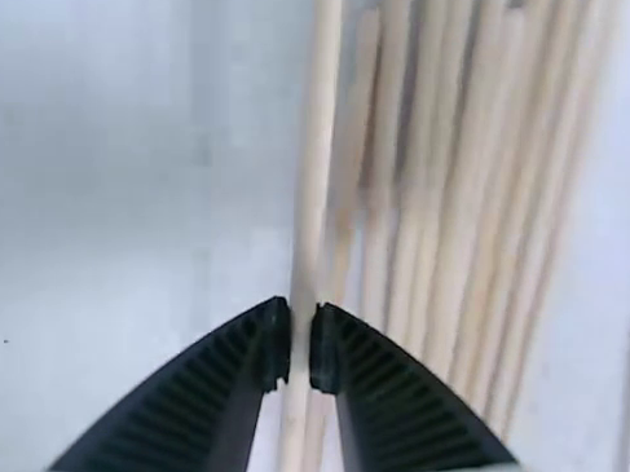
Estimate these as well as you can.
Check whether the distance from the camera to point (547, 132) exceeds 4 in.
yes

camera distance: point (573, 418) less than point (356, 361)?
no

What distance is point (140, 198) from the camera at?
That's 5.4 in.

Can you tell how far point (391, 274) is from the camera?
I'd estimate 6.1 in.

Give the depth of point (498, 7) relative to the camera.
About 5.4 in.

